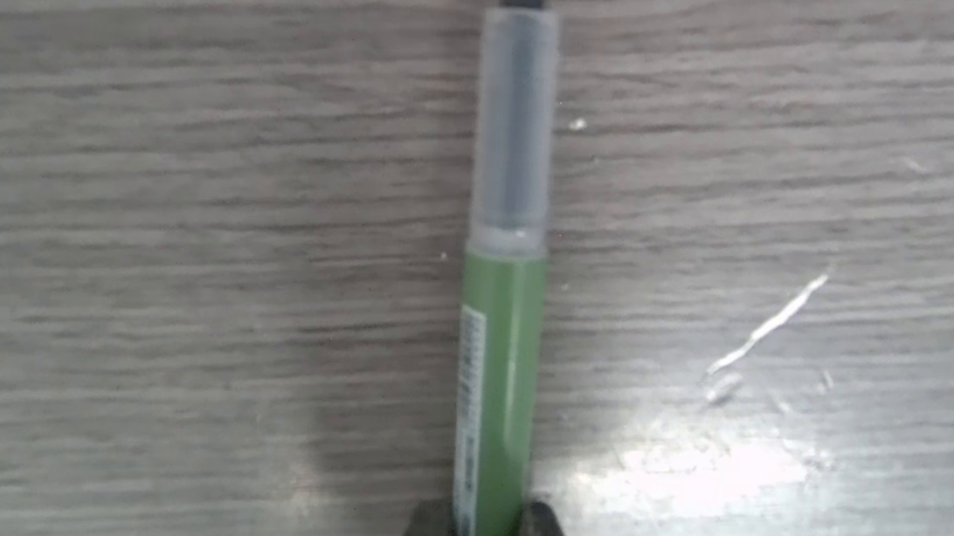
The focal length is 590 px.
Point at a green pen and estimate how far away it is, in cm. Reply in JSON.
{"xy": [522, 28], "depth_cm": 7.2}
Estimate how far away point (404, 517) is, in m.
0.095
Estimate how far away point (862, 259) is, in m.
0.090
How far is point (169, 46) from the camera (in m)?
0.080
